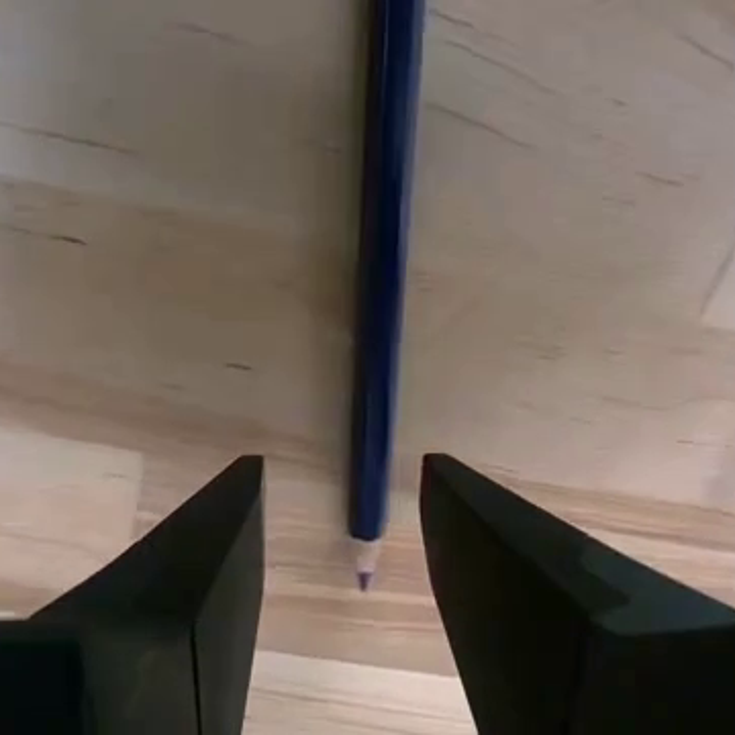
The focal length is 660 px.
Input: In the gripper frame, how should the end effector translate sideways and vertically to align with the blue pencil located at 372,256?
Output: right 0.3 cm and up 3.6 cm
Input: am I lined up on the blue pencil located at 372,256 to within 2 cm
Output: no
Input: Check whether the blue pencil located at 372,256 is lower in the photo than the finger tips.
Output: no
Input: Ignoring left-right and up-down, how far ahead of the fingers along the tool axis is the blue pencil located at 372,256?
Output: 0.8 cm
